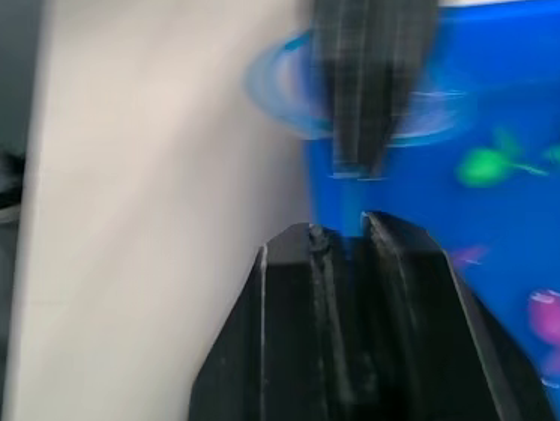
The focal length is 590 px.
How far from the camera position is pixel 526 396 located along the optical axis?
61 mm

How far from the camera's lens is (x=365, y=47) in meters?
0.12

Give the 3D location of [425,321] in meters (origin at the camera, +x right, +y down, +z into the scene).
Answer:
(0.016, 0.012, 0.064)

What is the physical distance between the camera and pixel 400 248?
0.07 m

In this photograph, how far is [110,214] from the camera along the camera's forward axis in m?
0.32

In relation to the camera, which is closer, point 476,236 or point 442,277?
point 442,277

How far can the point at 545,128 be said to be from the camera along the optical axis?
0.958 feet

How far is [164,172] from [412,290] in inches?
10.80

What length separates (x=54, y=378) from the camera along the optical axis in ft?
0.95

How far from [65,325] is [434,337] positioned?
0.27 metres

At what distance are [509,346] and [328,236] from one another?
0.03m

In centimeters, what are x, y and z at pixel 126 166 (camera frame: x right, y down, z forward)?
(-8.6, -2.5, 33.4)

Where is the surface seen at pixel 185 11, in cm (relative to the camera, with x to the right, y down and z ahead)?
(-6.1, -12.8, 37.6)

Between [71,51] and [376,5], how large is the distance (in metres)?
0.30

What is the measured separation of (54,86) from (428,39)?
0.992 feet

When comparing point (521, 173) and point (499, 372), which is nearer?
point (499, 372)

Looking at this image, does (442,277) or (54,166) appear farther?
(54,166)

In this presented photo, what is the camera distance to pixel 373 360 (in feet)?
0.22

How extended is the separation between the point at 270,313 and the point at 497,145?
0.833 feet

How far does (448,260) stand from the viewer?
7.3 centimetres

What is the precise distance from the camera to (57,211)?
1.081 ft
